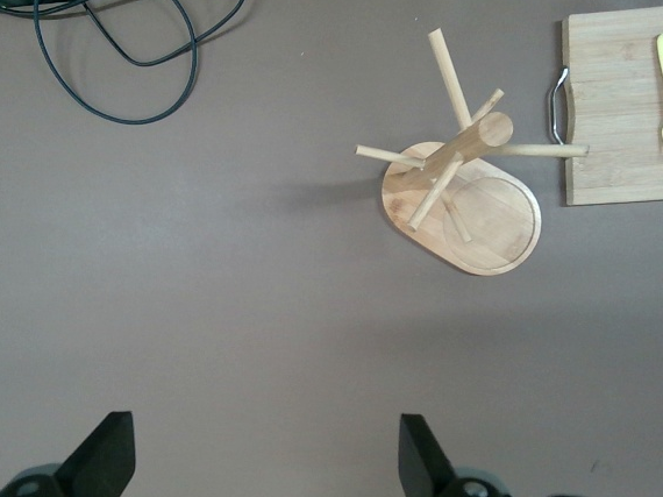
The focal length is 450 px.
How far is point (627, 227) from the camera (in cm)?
59.4
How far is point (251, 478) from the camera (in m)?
0.637
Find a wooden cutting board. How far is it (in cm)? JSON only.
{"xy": [610, 55], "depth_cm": 56.5}
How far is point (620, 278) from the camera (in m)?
0.598
